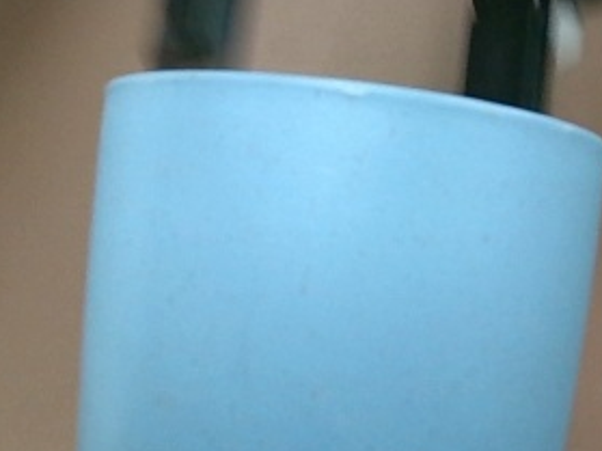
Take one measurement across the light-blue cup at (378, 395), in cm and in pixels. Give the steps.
Actual span ≈ 6.4 cm
Opposite edges: (82, 371), (568, 411)
Span in the image = √((568 − 82)² + (411 − 371)²) = 488 px
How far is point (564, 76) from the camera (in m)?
0.714
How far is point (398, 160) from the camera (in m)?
0.093
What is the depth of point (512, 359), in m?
0.102
